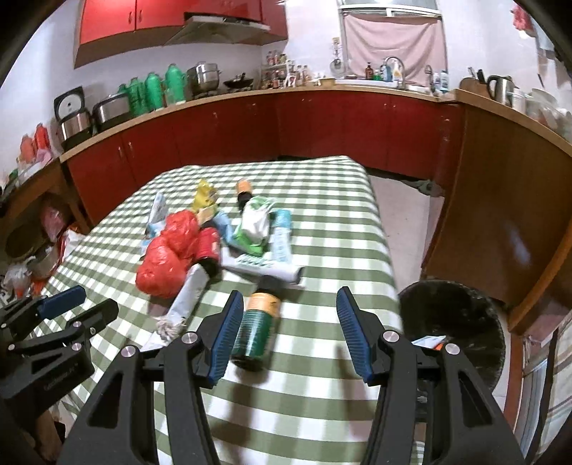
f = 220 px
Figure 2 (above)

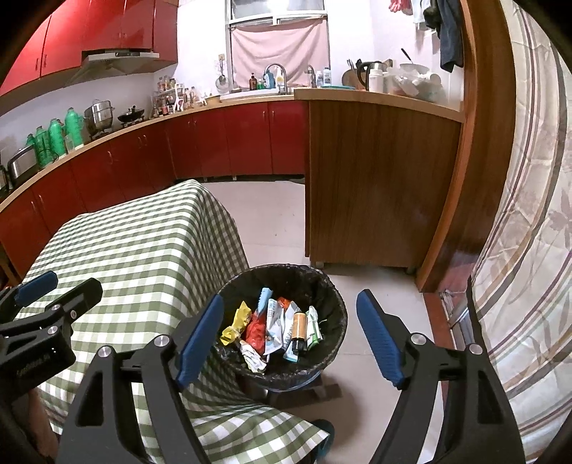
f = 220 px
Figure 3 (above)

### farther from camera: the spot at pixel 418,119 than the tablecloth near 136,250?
Yes

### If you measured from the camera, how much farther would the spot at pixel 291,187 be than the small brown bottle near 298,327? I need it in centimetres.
~146.2 cm

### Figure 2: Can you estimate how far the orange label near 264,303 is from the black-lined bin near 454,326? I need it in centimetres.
~34.8 cm

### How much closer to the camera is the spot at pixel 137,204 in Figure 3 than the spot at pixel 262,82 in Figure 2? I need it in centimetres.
157.1 cm

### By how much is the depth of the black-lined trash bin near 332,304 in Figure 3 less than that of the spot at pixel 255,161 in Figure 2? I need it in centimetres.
147.0 cm

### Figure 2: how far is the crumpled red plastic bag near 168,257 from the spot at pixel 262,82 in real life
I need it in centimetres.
~257.7 cm

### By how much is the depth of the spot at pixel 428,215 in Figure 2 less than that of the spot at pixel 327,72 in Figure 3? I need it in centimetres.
47.8 cm

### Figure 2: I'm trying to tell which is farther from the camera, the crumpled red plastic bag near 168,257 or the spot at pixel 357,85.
The spot at pixel 357,85

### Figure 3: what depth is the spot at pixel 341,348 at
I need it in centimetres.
~69.9 cm

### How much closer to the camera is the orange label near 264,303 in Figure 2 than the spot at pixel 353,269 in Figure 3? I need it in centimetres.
87.6 cm

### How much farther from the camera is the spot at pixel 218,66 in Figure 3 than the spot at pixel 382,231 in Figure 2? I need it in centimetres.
146.4 cm

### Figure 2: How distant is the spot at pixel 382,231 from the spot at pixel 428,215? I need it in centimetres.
~126.9 cm

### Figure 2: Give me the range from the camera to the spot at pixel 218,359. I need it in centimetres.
~7.0 cm

